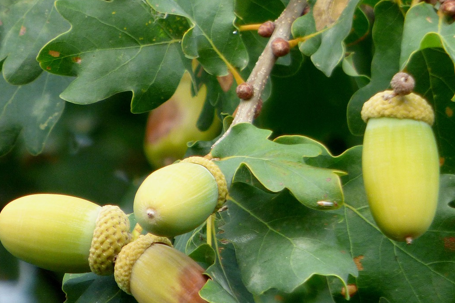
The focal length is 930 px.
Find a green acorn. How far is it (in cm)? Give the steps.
Location: (400, 164)
Edge pixels: (393, 92), (408, 242)
Size in the image = √((408 − 393)² + (242 − 92)²) = 151 px
Actual size ≈ 3.1 cm
Distance = focal length × actual size / size in the image = 930 × 3.1 / 151 = 19.1 cm
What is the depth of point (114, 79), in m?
0.227
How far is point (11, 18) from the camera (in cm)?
25.6
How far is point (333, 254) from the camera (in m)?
0.194
